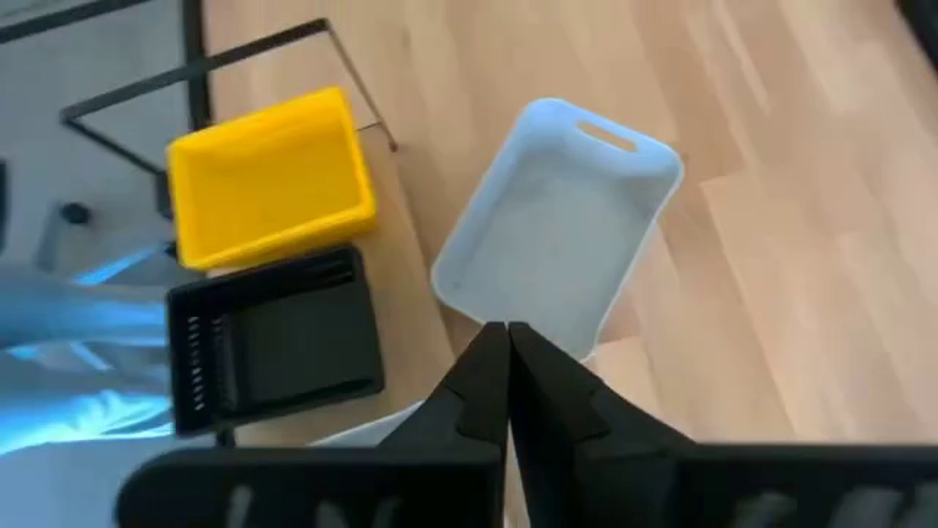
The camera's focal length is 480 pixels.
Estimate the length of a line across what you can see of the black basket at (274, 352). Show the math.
Physical size ≈ 15.4 cm
Edges: (172, 365), (373, 317)
Size in pixels = √((373 - 172)² + (365 - 317)²) = 207 px
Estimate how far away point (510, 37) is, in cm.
50.3
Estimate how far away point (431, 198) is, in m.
0.471
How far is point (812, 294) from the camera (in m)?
0.400
